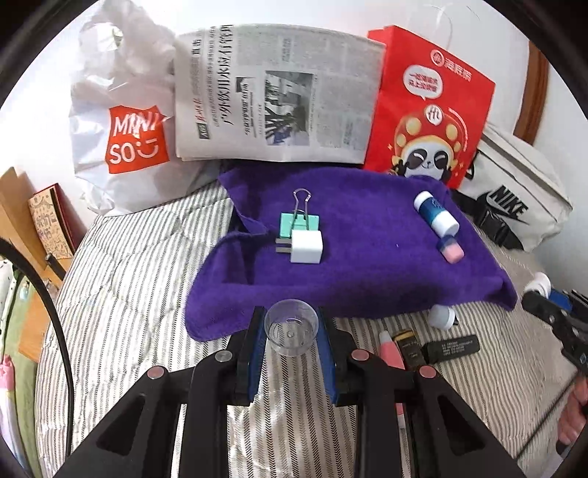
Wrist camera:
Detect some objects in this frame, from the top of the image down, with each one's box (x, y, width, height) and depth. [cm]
1. folded newspaper: [175, 24, 210, 140]; 22.8 cm
2. purple towel: [185, 161, 332, 180]; 23.8 cm
3. green binder clip: [276, 188, 43, 65]; 24.4 cm
4. white bottle: [413, 191, 46, 47]; 25.7 cm
5. white power adapter: [290, 229, 33, 35]; 20.8 cm
6. pink eraser: [437, 236, 27, 28]; 23.3 cm
7. pink tube: [379, 331, 27, 98]; 16.1 cm

